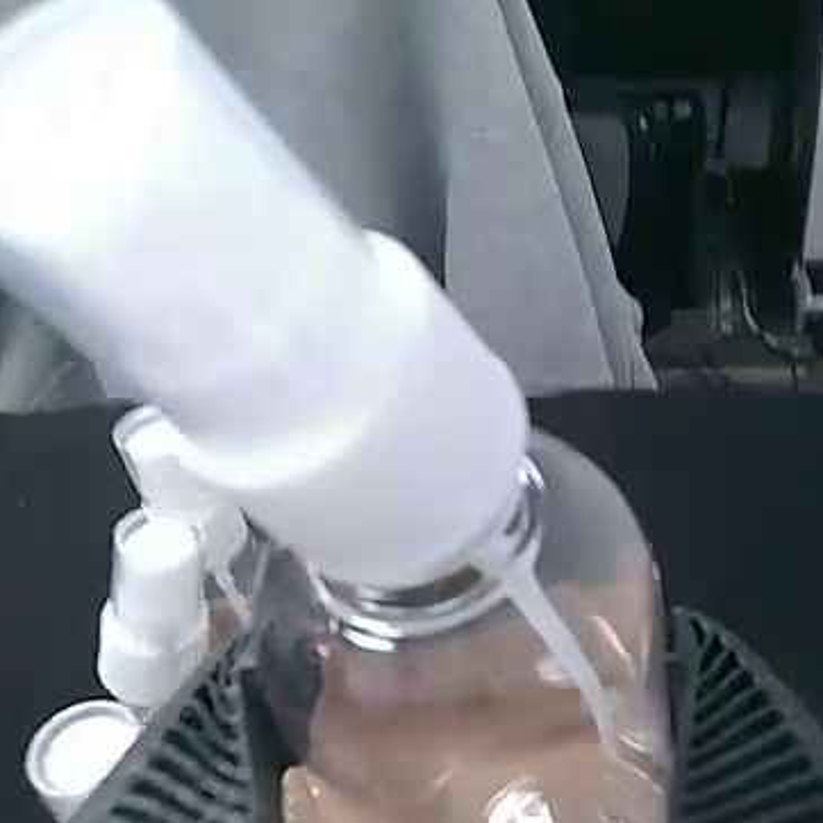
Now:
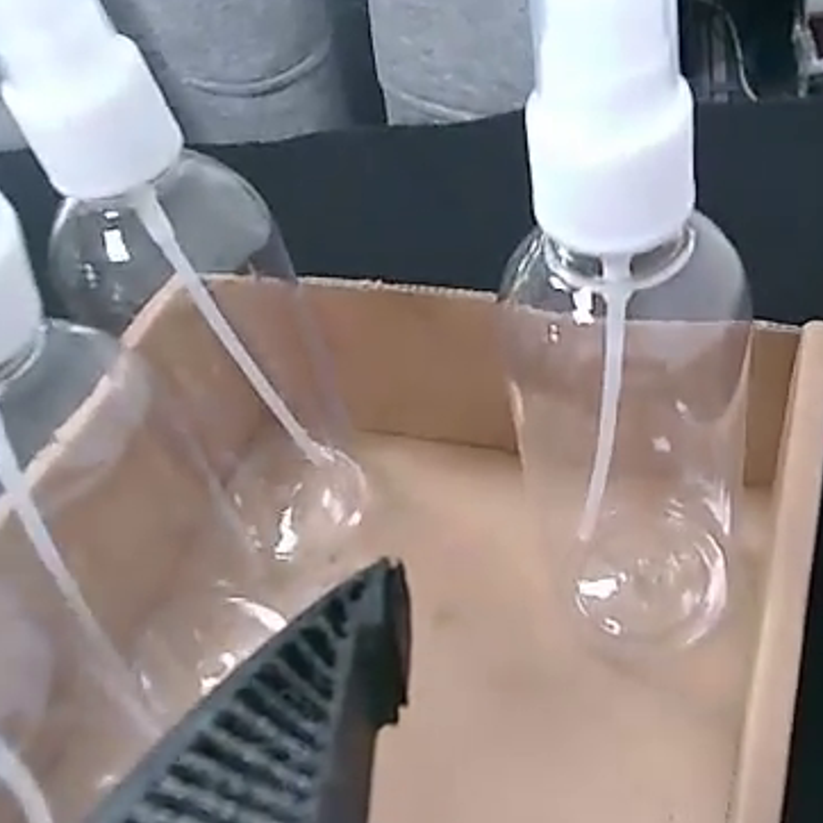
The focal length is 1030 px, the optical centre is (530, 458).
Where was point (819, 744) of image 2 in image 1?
hidden
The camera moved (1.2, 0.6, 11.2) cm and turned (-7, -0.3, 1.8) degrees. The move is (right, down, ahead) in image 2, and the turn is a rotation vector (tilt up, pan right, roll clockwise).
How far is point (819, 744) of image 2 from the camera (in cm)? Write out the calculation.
Same point in image 1: hidden, so can't triangulate
Depth by eye ≈ 19.9 cm
